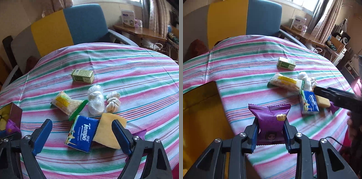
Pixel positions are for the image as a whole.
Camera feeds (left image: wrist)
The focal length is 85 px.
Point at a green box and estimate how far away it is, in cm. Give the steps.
Location: (83, 76)
Endpoints: (70, 74), (94, 77)
Span in the image = √((94 - 70)² + (77 - 74)²) = 24 px
Real span ≈ 7.7 cm
Depth = focal length × real span / span in the image = 85 × 7.7 / 24 = 27.3 cm
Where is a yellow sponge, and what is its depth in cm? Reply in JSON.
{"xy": [108, 130], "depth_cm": 14.5}
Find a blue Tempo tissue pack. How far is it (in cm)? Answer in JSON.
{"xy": [82, 135], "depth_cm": 15.8}
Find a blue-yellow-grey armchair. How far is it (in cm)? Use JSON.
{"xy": [68, 29], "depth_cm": 61.3}
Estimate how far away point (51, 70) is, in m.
0.359
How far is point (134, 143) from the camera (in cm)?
6.3
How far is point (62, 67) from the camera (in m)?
0.342
